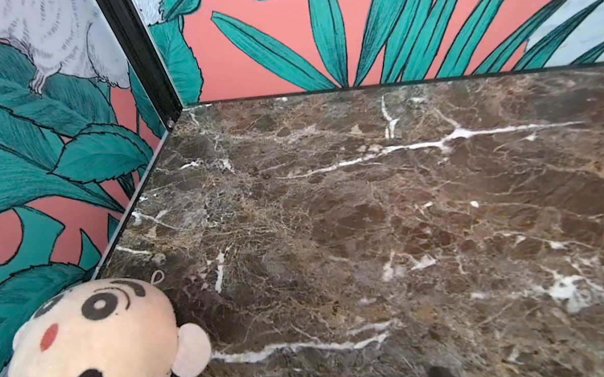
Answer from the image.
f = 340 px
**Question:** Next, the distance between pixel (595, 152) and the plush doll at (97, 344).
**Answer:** ~42.0 cm

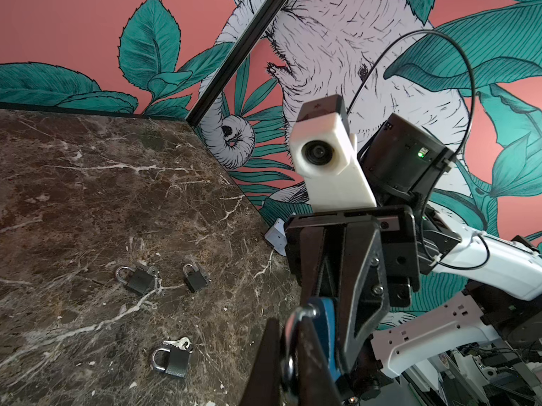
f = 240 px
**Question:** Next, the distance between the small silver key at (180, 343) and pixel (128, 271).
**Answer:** ~13.1 cm

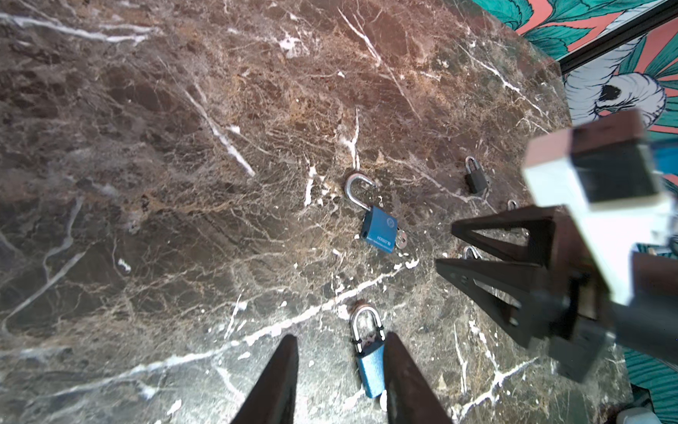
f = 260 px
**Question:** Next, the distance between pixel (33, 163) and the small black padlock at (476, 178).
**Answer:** ~44.8 cm

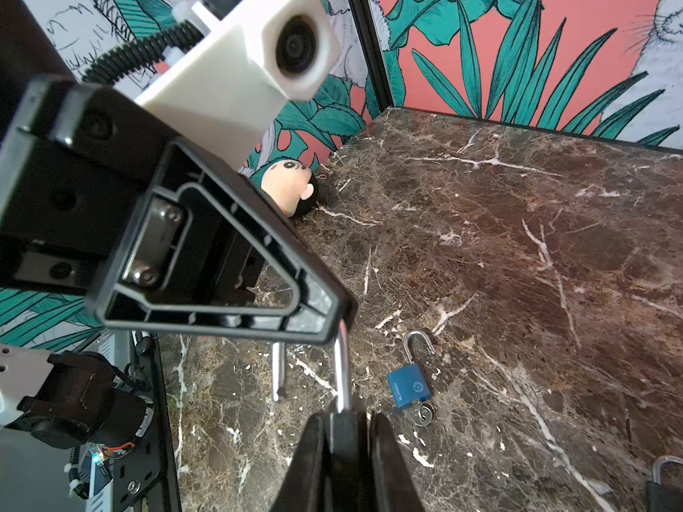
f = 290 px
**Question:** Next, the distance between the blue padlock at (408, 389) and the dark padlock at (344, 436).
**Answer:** ~24.5 cm

